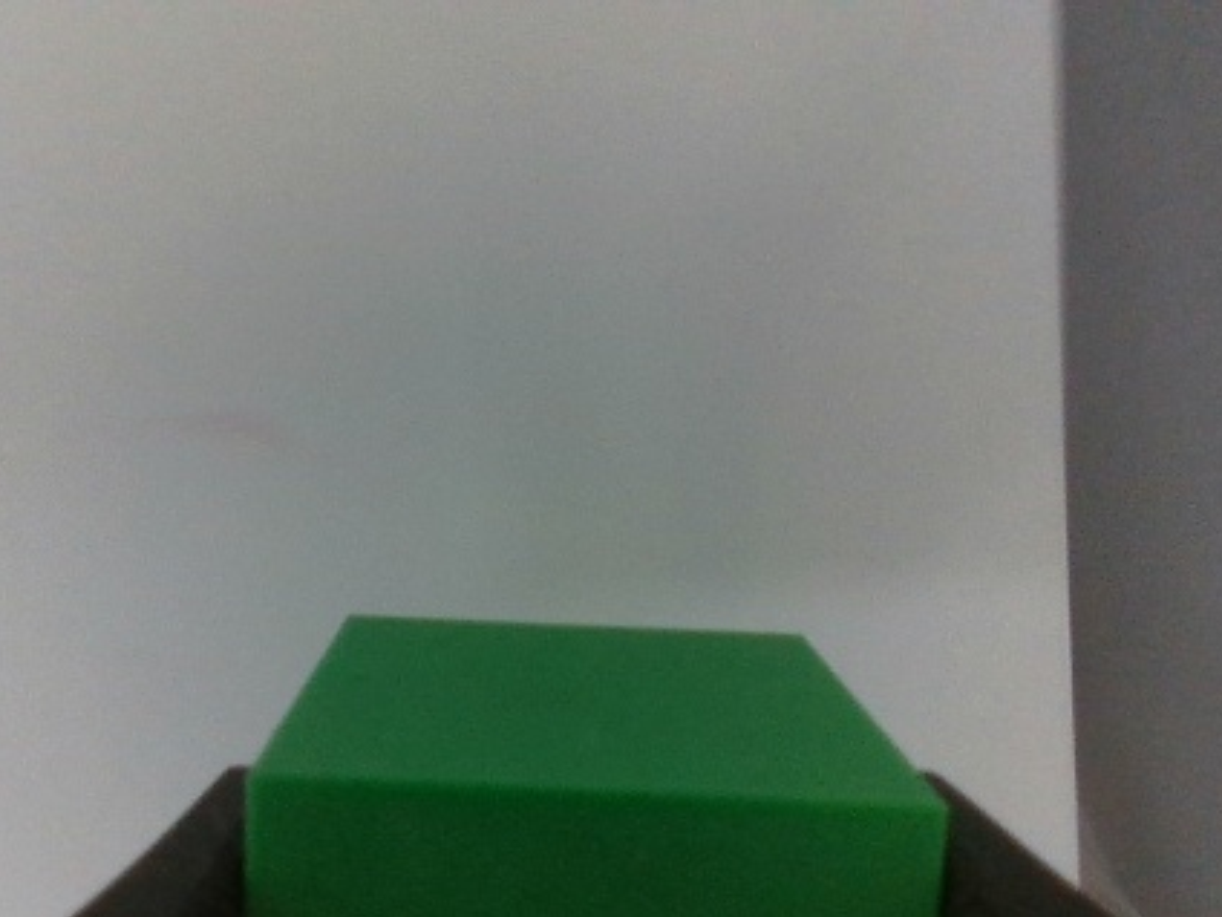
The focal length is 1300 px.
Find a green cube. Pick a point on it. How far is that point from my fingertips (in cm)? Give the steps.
Where the fingertips would meet: at (573, 864), depth ≈ 11.9 cm
Green cube: at (595, 823), depth ≈ 9.7 cm
Ahead = object depth - fingertip depth = 9.7 - 11.9 = -2.2 cm
Right of the fingertips ≈ 0.0 cm
Down from the fingertips ≈ -0.9 cm
Total distance = √(ahead² + right² + down²) = √((-2.2)² + 0.0² + (-0.9)²) = 2.4 cm
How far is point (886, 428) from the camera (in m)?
0.192
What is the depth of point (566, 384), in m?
0.192
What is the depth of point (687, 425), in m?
0.192
